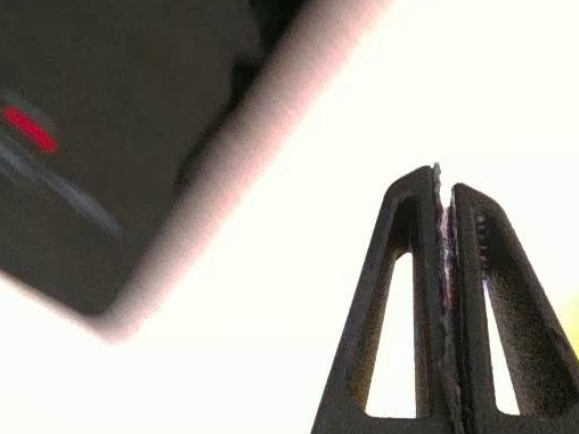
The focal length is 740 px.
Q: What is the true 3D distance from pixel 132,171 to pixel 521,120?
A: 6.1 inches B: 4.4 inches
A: A
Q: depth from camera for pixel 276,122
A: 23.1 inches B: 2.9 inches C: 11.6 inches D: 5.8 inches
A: C
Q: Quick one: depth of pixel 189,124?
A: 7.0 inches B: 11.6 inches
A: B
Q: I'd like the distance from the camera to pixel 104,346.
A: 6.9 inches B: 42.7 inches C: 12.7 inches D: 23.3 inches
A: C
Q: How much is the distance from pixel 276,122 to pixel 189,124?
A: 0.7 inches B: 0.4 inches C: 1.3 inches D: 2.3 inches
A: C
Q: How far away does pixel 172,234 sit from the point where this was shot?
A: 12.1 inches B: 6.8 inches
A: A
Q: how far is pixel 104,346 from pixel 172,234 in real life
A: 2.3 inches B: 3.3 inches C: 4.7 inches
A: A
